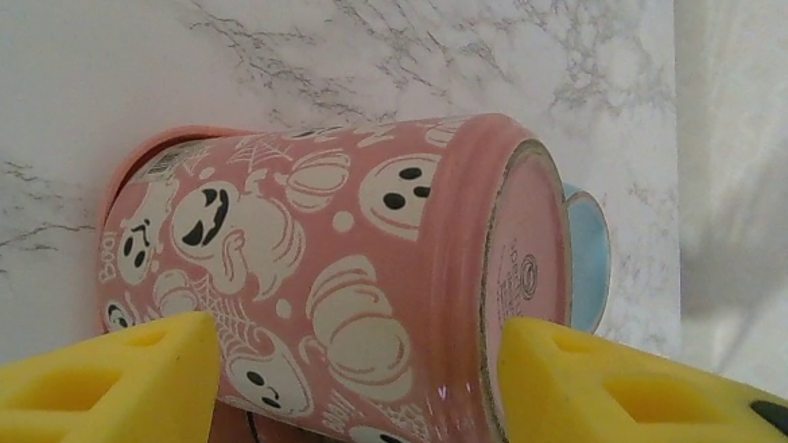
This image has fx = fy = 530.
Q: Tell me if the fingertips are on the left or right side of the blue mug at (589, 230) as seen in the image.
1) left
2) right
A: 1)
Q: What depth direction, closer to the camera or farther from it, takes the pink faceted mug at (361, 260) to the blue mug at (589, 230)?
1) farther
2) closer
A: 1)
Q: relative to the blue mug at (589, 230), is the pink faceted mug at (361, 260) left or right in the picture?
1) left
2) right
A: 1)
